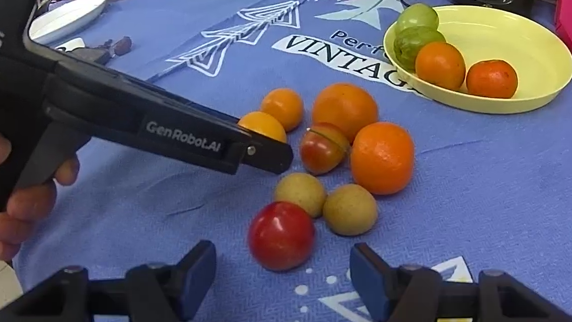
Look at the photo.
Taking x to grow rightward, would the offset dx = x_object - x_centre for the white plate at (x=43, y=24) be negative or positive? negative
Suppose the image were accidentally flipped left-to-right. On which side of centre would the yellow plate at (x=485, y=33) then be, left or right? left
With col = 1 - int(2 * x / width), which index would the white plate at (x=43, y=24) get, column 1 or column 0? column 1
